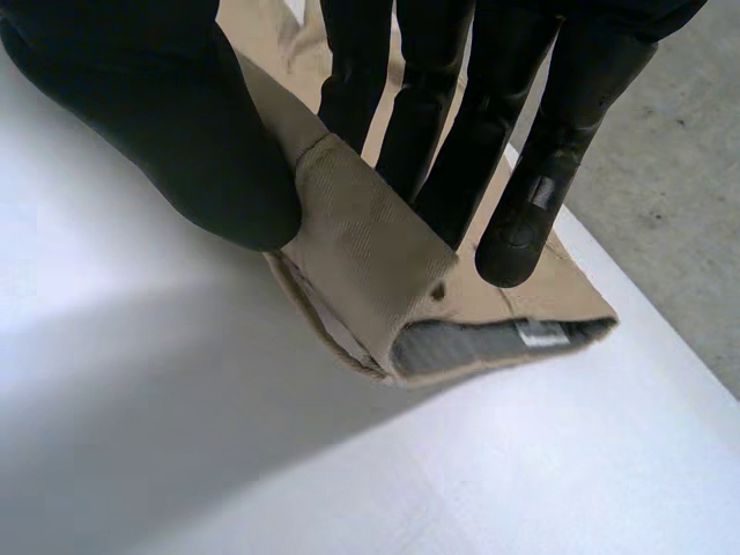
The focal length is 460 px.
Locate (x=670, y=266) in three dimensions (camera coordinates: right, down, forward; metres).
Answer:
(0.400, -0.009, 0.594)

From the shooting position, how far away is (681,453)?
16.95 inches

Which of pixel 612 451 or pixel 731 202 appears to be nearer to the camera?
pixel 612 451

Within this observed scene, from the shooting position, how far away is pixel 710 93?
53.8 cm

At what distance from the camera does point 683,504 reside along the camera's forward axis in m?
0.383

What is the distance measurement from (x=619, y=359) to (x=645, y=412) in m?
0.061

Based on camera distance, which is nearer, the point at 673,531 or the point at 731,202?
the point at 673,531

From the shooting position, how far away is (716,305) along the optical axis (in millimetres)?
571

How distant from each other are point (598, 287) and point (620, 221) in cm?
11.7

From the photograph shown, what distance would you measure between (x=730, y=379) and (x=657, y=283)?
14.6 cm

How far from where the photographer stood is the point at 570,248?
0.596 m

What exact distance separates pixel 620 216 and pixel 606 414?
12.83 inches

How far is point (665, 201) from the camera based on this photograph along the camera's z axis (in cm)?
58.5

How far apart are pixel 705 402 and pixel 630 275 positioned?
0.180m

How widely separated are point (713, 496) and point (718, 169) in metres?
0.372

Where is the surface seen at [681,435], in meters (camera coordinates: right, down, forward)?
(0.316, 0.162, 0.452)

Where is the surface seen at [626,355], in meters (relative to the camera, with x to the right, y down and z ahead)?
(0.286, 0.090, 0.496)

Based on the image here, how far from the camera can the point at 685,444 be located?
1.460ft

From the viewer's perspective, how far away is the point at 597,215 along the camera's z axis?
637 mm

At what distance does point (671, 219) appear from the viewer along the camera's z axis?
0.585 m
